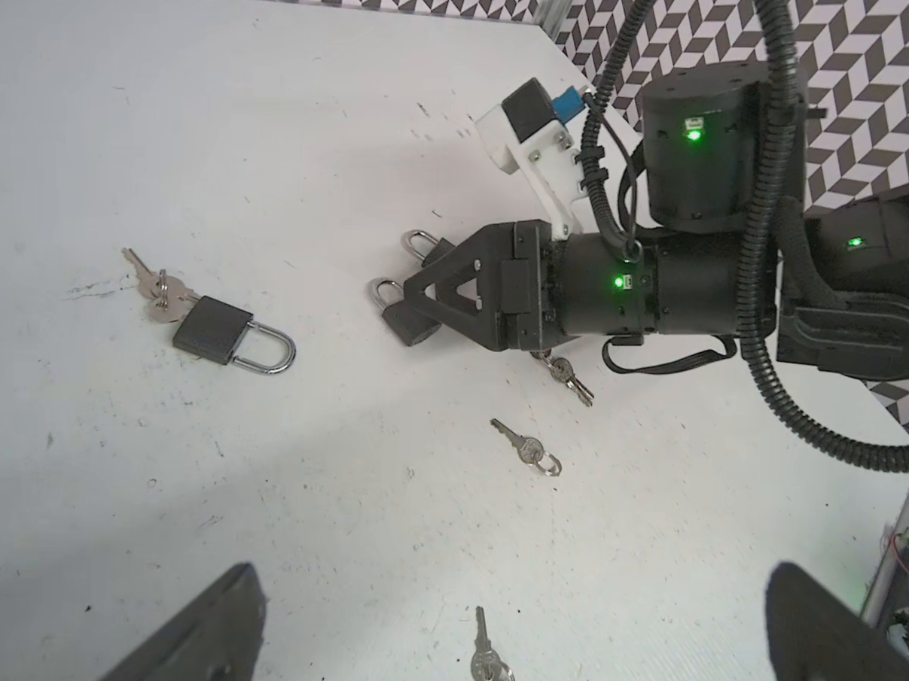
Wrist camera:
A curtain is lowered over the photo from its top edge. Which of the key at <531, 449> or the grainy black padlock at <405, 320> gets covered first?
the grainy black padlock
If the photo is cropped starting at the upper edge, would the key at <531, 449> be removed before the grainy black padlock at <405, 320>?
no
